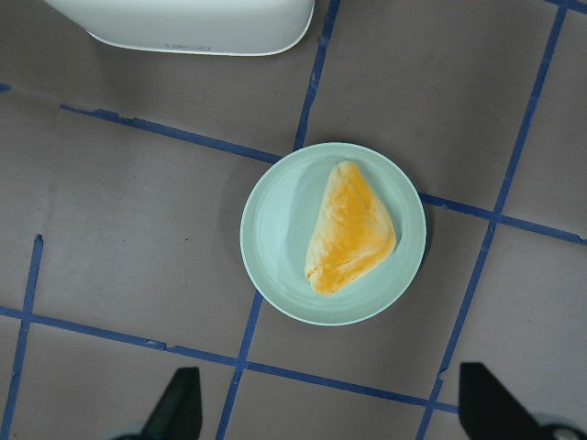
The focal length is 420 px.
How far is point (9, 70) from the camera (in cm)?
43.1
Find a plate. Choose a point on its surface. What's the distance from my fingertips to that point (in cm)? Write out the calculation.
Where the fingertips would meet: at (327, 376), depth ~ 16.0 cm
Plate: at (282, 206), depth ~ 46.3 cm
Forward = object depth - fingertip depth = 46.3 - 16.0 = 30.3 cm
Right of the fingertips ~ -2.9 cm
Down from the fingertips ~ -7.2 cm
Straight-line distance = sqrt(forward**2 + right**2 + down**2) = sqrt(30.3**2 + (-2.9)**2 + (-7.2)**2) = 31.3 cm
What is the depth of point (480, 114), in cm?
46.5
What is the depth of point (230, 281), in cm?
48.0
